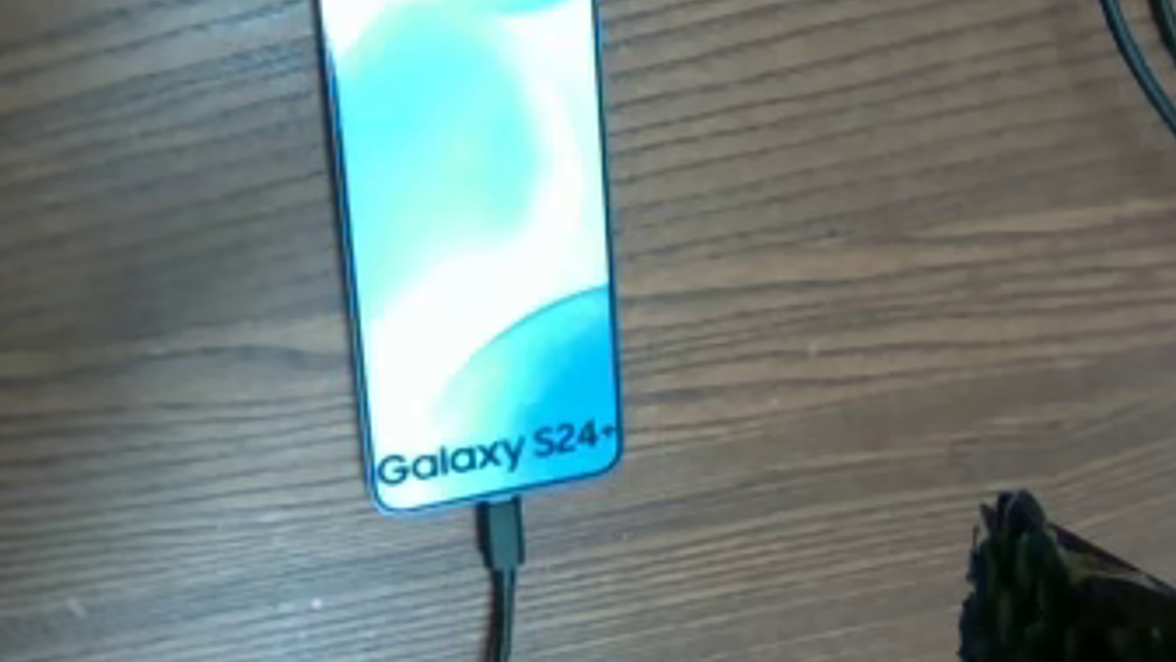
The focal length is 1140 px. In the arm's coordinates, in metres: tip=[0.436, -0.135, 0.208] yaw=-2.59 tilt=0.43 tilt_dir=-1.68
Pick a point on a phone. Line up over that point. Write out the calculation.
Phone: at (453, 8)
Spot straight below the gripper: (221, 196)
Gap right in the image ≈ 0.060 m
Gap up in the image ≈ 0.050 m
Image right, in the arm's axes = (cos(yaw), sin(yaw)) = (cos(-2.59), sin(-2.59)) = (-0.852, -0.524)
Image up, in the arm's axes = (-sin(yaw), cos(yaw)) = (0.524, -0.852)
Move = gap right × image right + gap up × image up = 0.060 × (-0.852, -0.524) + 0.050 × (0.524, -0.852) = (-0.025, -0.074) m
Target = tip + move = (0.436, -0.135) + (-0.025, -0.074) = (0.411, -0.209) m
Length of the move = √((-0.025)² + (-0.074)²) = 0.078 m
Lined up to begin with (within 0.02 m)? 0.078 ≥ 0.02, so no
